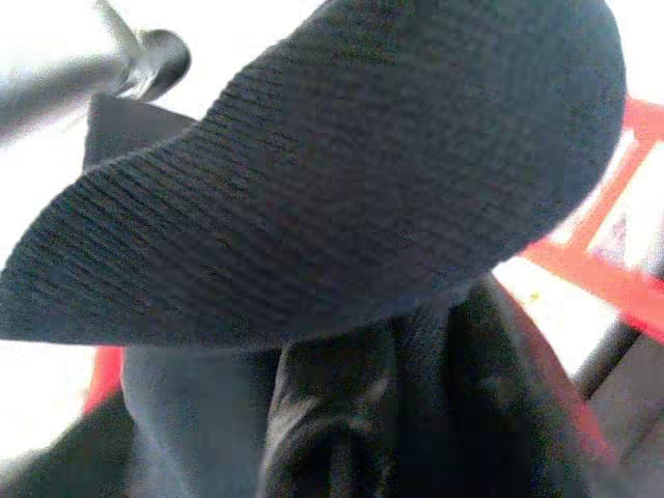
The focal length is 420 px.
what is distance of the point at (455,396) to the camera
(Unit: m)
~0.062 meters
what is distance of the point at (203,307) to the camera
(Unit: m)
~0.056 meters
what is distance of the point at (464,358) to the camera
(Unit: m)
~0.062 meters
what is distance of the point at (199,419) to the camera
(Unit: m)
~0.078 meters
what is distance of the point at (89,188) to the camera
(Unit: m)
~0.058 meters
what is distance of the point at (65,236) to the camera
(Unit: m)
~0.057 meters
